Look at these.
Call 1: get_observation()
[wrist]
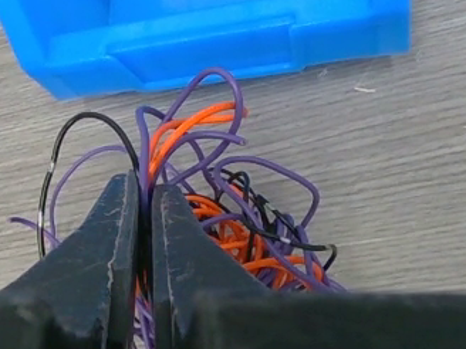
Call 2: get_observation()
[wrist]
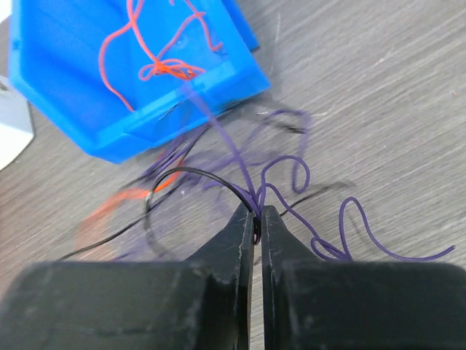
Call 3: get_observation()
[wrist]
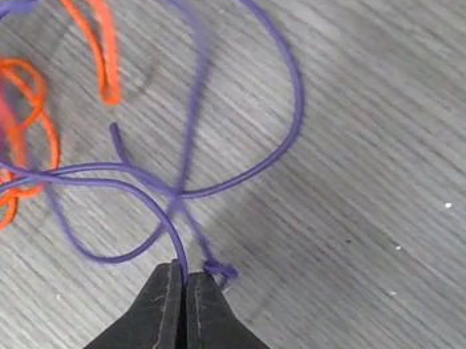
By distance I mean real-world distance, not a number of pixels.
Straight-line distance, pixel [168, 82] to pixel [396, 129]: 62 mm.
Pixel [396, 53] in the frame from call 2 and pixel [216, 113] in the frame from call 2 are 142 mm apart.
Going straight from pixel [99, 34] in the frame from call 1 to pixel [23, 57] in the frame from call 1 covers 33 mm.
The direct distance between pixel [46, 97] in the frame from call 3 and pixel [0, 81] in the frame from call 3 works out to 16 mm.
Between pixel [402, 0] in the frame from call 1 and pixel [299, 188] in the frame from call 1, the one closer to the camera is pixel [402, 0] in the frame from call 1.
